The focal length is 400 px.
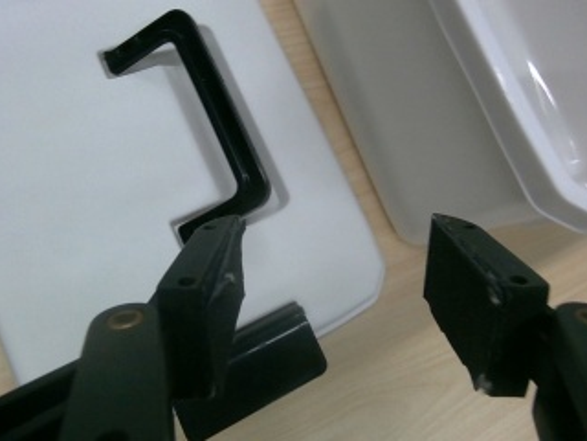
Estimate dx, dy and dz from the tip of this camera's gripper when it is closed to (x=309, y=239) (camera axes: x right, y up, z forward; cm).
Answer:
(-0.3, -0.2, 8.7)

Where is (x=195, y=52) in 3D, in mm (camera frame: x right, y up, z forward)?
(-46, 79, 188)

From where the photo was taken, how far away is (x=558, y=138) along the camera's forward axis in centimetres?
28.5

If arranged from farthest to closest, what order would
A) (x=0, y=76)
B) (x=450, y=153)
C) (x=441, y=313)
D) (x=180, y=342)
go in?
(x=0, y=76), (x=450, y=153), (x=441, y=313), (x=180, y=342)

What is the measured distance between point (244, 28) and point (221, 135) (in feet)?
0.250

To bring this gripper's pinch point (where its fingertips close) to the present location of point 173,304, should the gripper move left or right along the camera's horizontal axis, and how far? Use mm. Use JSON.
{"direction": "left", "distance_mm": 32}

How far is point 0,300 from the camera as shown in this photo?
17.2 cm

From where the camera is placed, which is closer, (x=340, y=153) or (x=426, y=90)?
(x=426, y=90)

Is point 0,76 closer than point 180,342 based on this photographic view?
No

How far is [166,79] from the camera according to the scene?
20.5 cm

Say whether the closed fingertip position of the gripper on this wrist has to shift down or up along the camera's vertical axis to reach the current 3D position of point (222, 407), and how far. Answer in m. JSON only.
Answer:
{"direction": "down", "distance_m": 0.071}

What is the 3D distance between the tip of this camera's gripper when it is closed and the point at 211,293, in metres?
0.046

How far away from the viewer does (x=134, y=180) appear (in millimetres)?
192

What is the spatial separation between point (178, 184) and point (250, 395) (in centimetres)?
10.3

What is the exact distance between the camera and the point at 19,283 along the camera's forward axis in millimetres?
175

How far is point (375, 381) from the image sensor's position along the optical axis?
218 millimetres

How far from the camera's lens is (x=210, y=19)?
0.716 feet

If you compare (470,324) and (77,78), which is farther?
(77,78)

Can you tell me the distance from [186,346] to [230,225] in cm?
3.5

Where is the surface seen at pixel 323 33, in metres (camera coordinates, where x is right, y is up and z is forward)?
(0.018, 0.108, 0.231)

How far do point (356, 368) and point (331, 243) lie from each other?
0.240 ft

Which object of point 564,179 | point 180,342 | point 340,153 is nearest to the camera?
point 180,342

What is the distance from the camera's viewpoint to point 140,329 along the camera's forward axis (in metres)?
0.067

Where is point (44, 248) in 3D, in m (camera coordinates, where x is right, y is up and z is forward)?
(-0.112, -0.013, 0.179)

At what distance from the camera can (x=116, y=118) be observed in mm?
197

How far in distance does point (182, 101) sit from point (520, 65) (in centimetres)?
24.8
